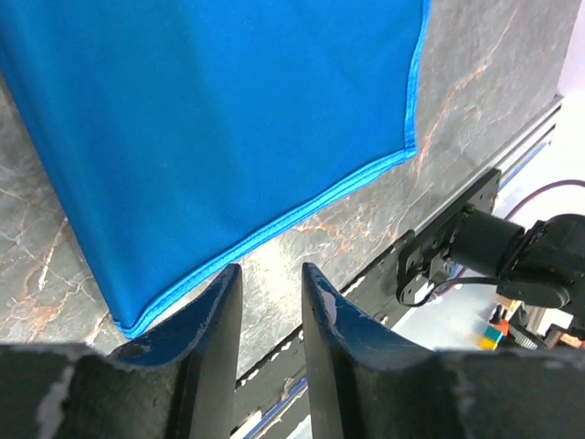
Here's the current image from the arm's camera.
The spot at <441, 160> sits 14.7 in from the camera.
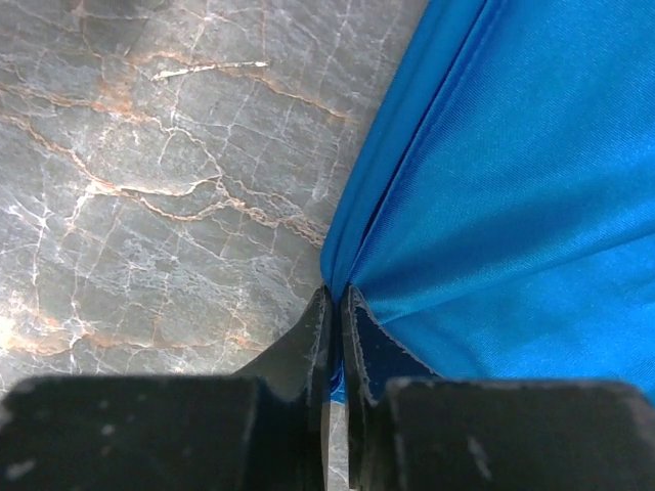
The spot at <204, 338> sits 6.2 in from the camera.
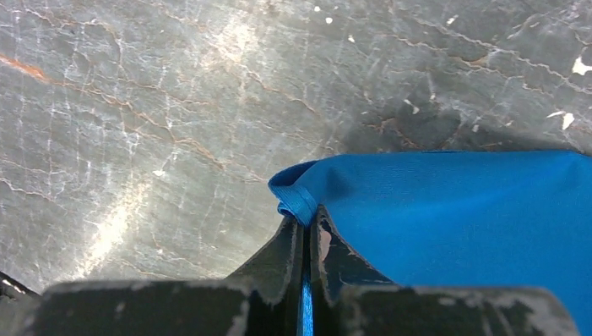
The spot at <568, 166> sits 6.8 in from the camera.
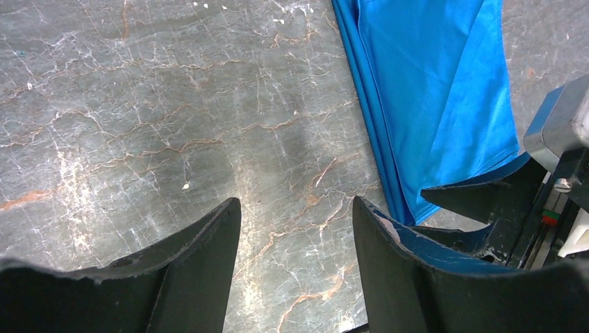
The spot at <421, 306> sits 2.6 in from the camera.
